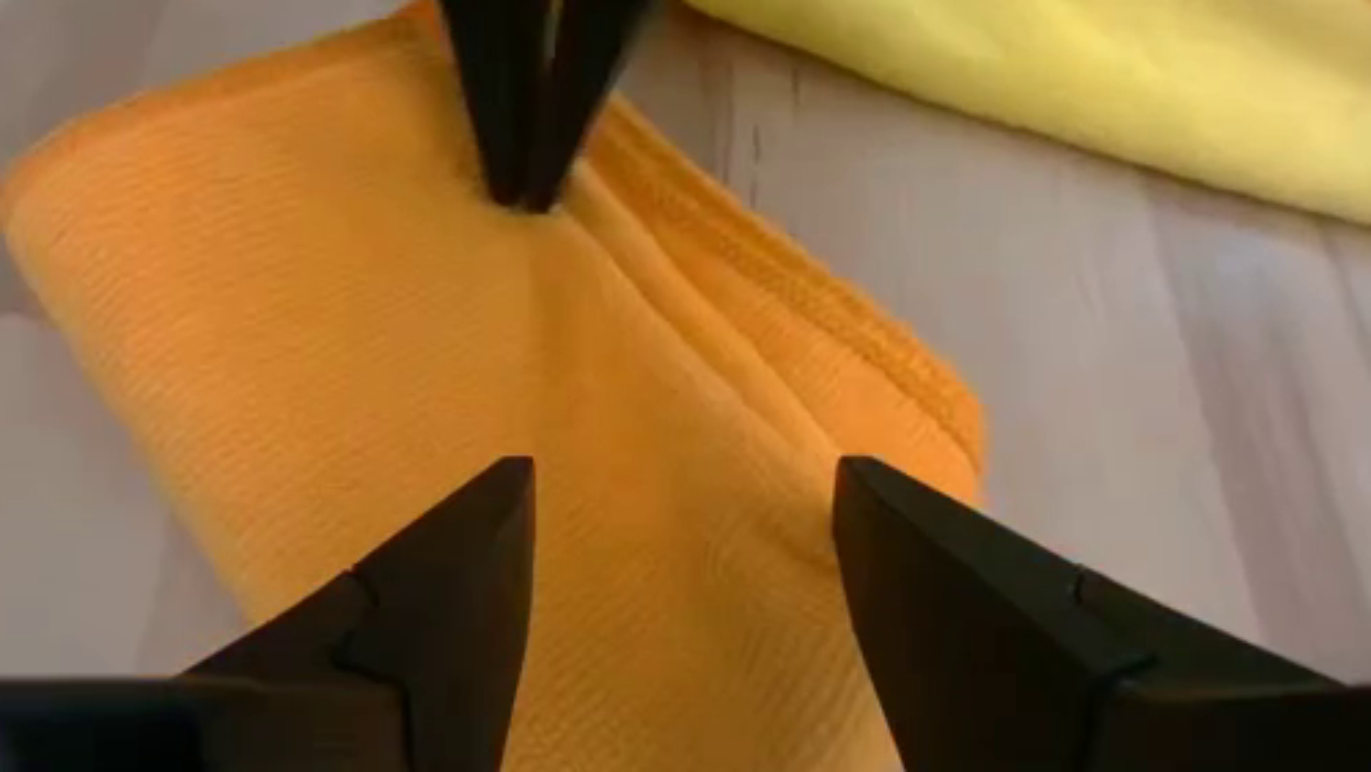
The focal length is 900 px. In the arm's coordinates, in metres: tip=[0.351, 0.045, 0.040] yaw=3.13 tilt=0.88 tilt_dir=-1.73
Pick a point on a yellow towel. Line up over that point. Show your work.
Yellow towel: at (1180, 1)
Going straight down, the gripper lands at: (647, 556)
Offset right in the picture ~ 0.140 m
Offset up in the picture ~ 0.148 m
Picture right, in the arm's axes = (cos(yaw), sin(yaw)) = (cos(3.13), sin(3.13)) = (-1.000, 0.012)
Picture up, in the arm's axes = (-sin(yaw), cos(yaw)) = (-0.012, -1.000)
Move = offset right * picture right + offset up * picture up = 0.140 * (-1.000, 0.012) + 0.148 * (-0.012, -1.000) = (-0.142, -0.146) m
Goal = tip + move = (0.351, 0.045) + (-0.142, -0.146) = (0.209, -0.101) m
Length of the move = sqrt((-0.142)**2 + (-0.146)**2) = 0.204 m
Lined up before moving (within 0.02 m)? 0.204 >= 0.02, so no
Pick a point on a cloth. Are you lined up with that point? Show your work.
Cloth: at (350, 331)
Going straight down, the gripper lands at: (647, 556)
Offset right in the picture ~ -0.049 m
Offset up in the picture ~ 0.036 m
Picture right, in the arm's axes = (cos(yaw), sin(yaw)) = (cos(3.13), sin(3.13)) = (-1.000, 0.012)
Picture up, in the arm's axes = (-sin(yaw), cos(yaw)) = (-0.012, -1.000)
Move = offset right * picture right + offset up * picture up = -0.049 * (-1.000, 0.012) + 0.036 * (-0.012, -1.000) = (0.049, -0.037) m
Goal = tip + move = (0.351, 0.045) + (0.049, -0.037) = (0.400, 0.008) m
Length of the move = sqrt(0.049**2 + (-0.037)**2) = 0.061 m
Lined up (within 0.02 m)? 0.061 >= 0.02, so no
